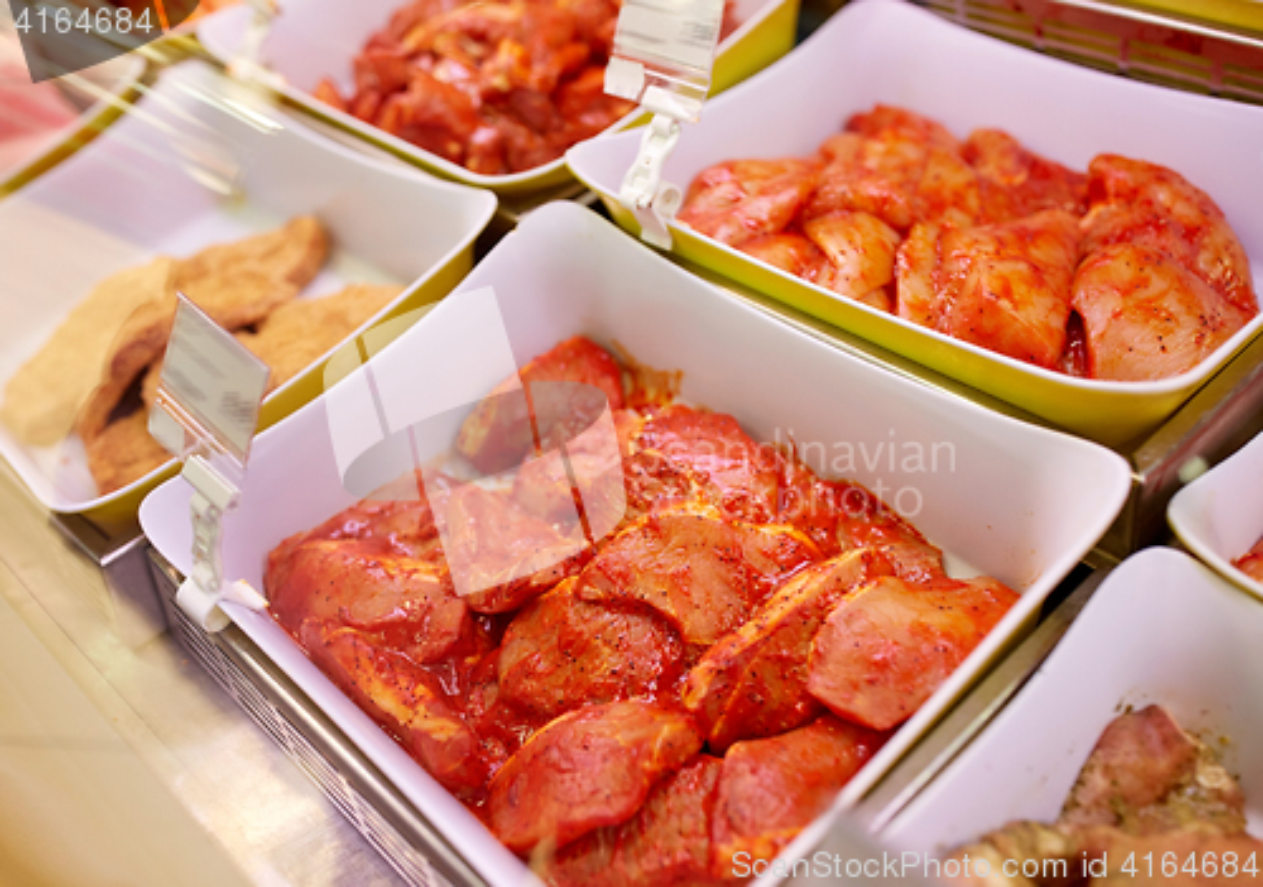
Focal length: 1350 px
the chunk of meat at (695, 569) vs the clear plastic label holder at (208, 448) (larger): the clear plastic label holder
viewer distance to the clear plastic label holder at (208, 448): 0.458 metres
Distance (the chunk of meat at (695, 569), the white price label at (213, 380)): 0.180 metres
